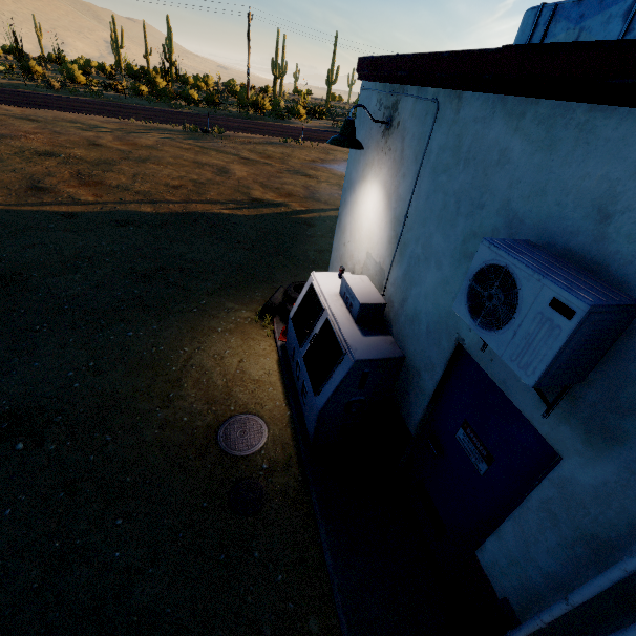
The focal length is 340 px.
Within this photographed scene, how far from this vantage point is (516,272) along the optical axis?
185 cm

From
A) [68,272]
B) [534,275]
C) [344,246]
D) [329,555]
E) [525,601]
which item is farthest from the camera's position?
[68,272]

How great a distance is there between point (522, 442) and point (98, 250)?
940 centimetres

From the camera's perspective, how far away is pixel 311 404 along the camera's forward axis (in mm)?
4307

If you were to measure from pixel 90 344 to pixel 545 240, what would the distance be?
647 cm

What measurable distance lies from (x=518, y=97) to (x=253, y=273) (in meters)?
6.74

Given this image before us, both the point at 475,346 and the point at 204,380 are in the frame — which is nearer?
the point at 475,346

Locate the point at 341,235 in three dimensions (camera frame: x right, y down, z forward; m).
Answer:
(0.40, -1.40, 5.70)

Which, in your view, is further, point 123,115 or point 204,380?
point 123,115

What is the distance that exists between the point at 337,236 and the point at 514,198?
148 inches

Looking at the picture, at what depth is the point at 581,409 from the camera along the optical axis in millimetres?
1938

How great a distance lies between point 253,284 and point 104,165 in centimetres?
1136

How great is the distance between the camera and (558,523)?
209 centimetres

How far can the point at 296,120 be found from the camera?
37.1m

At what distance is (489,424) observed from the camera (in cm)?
272

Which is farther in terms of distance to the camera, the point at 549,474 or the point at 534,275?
the point at 549,474

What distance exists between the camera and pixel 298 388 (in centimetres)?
499

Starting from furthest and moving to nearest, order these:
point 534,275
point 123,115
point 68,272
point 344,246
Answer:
point 123,115, point 68,272, point 344,246, point 534,275

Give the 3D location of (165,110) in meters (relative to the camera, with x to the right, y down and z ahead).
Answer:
(-13.05, -17.75, 28.88)

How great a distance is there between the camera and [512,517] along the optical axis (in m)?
2.44

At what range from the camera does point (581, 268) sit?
1.91 m

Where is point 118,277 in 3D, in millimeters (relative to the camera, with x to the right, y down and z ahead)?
(-4422, -898, 7519)

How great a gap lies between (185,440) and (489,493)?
3.56 meters
